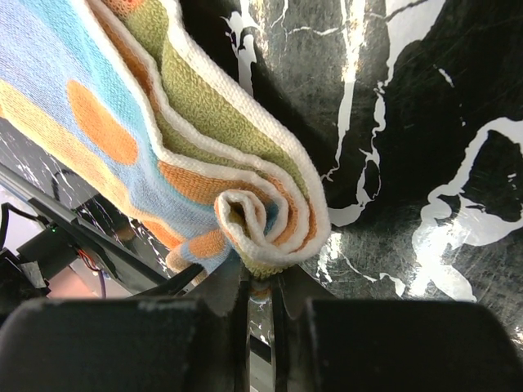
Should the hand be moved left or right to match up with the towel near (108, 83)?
Left

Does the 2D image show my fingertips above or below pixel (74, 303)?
Above

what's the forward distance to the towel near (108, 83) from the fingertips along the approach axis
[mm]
32mm

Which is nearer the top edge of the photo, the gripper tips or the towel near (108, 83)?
The towel near (108, 83)

